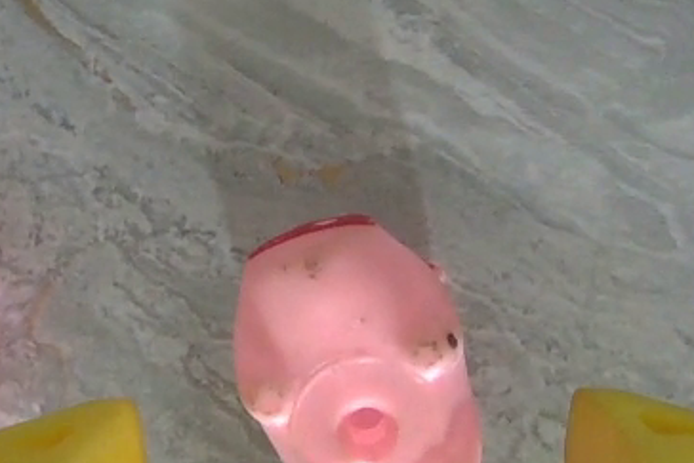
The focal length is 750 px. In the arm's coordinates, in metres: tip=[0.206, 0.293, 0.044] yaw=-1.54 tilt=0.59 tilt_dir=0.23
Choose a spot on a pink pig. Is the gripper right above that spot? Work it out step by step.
Pink pig: pixel (351, 372)
Spot straight below the gripper: (361, 421)
Error right in the image ≈ -0.001 m
Error up in the image ≈ 0.006 m
Image right, in the arm's axes = (cos(yaw), sin(yaw)) = (cos(-1.54), sin(-1.54)) = (0.031, -1.000)
Image up, in the arm's axes = (-sin(yaw), cos(yaw)) = (1.000, 0.031)
Move = error right * image right + error up * image up = -0.001 * (0.031, -1.000) + 0.006 * (1.000, 0.031) = (0.006, 0.001) m
New position = tip + move = (0.206, 0.293) + (0.006, 0.001) = (0.212, 0.294) m
Distance to move = sqrt(0.006^2 + 0.001^2) = 0.006 m
Lined up (within 0.02 m)? 0.006 < 0.02, so yes
